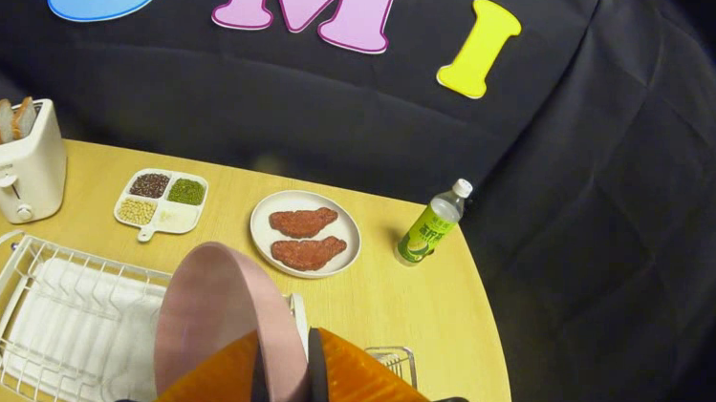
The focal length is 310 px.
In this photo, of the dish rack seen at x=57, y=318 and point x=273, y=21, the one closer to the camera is the dish rack seen at x=57, y=318.
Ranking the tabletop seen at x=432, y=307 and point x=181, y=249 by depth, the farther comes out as the tabletop seen at x=432, y=307.
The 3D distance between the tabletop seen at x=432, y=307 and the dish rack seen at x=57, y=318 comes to 59.8 centimeters.
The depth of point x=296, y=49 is 54.1 centimeters.
